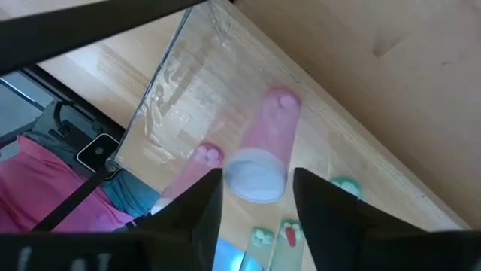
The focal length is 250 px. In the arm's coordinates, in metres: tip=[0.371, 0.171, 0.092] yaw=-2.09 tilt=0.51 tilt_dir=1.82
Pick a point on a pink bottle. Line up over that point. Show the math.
Pink bottle: at (258, 169)
Where the gripper would land: (264, 176)
Offset right in the picture ~ -0.002 m
Offset up in the picture ~ 0.007 m
Picture right, in the arm's axes = (cos(yaw), sin(yaw)) = (cos(-2.09), sin(-2.09)) = (-0.496, -0.868)
Picture up, in the arm's axes = (-sin(yaw), cos(yaw)) = (0.868, -0.496)
Move = offset right * picture right + offset up * picture up = -0.002 * (-0.496, -0.868) + 0.007 * (0.868, -0.496) = (0.007, -0.002) m
Goal = tip + move = (0.371, 0.171) + (0.007, -0.002) = (0.378, 0.169) m
Distance to move = sqrt(0.007**2 + (-0.002)**2) = 0.007 m
Lined up already (within 0.02 m)? 0.007 < 0.02, so yes
